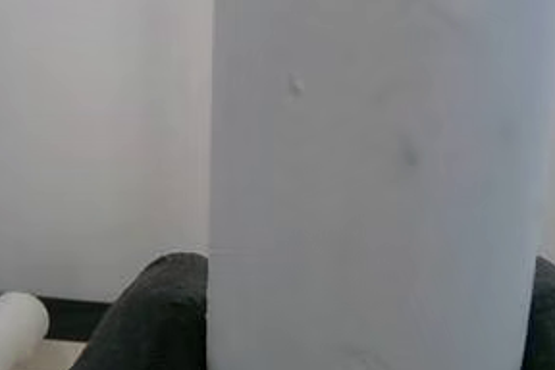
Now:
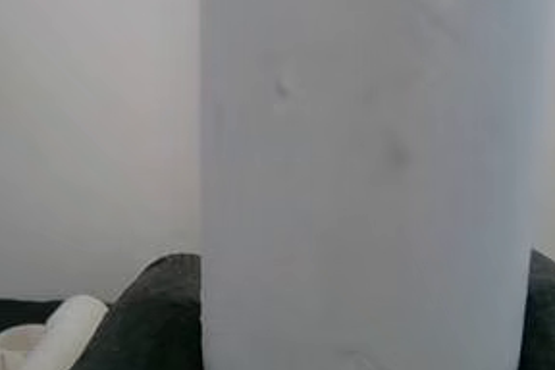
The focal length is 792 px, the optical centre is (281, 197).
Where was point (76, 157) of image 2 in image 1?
[15, 150]
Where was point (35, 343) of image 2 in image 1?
out of view
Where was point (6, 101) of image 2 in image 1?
out of view
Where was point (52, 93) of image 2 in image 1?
out of view
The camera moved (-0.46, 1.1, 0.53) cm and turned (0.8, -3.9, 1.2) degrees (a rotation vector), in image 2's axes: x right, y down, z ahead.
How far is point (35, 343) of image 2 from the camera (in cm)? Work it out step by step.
In image 1: out of view, so can't triangulate
Depth by eye ~ 59.5 cm
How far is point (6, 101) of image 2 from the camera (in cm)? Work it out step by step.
In image 1: out of view, so can't triangulate
Depth by eye ~ 80.3 cm
